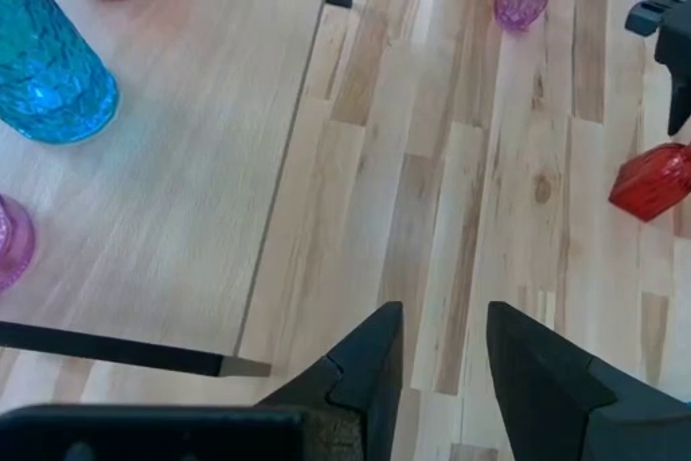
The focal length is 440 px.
Lateral offset direction of the pink vase at pixel (7,233) relative to the TCP: left or right?
Left.
